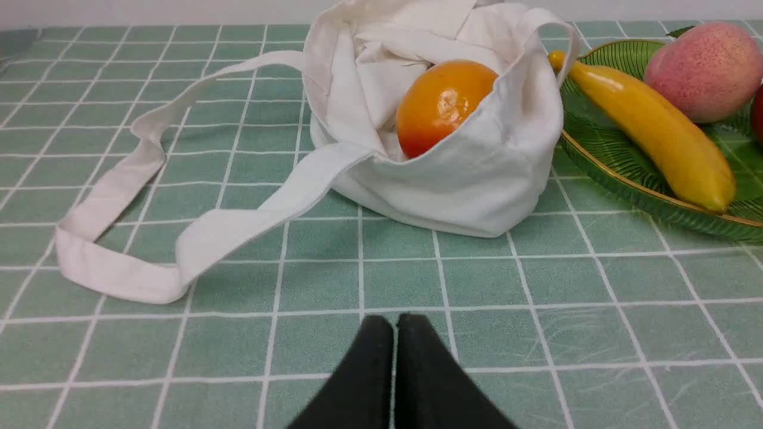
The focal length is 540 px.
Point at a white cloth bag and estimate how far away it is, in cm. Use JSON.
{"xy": [452, 161], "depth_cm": 27.8}
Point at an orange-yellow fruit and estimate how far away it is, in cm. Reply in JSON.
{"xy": [442, 105], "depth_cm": 33.2}
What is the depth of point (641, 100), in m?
0.392
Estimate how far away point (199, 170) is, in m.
0.389
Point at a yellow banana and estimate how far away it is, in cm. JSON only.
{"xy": [650, 131], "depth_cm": 37.5}
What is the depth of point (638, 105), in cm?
39.3
